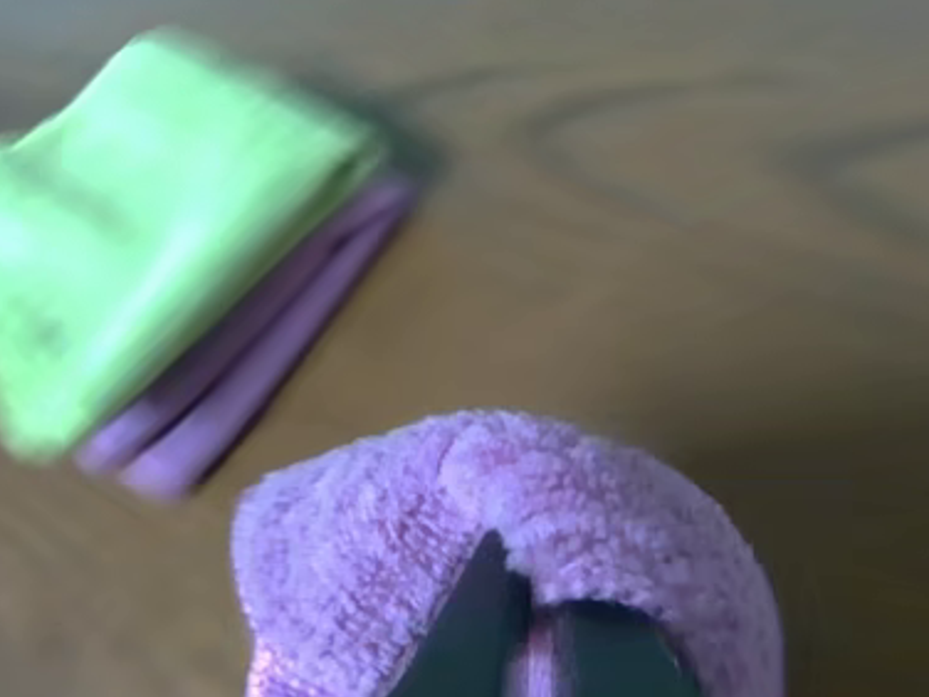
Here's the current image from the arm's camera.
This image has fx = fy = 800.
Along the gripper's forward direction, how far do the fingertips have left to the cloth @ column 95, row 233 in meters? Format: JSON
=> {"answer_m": 0.202}
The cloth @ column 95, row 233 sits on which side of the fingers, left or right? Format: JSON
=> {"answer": "left"}
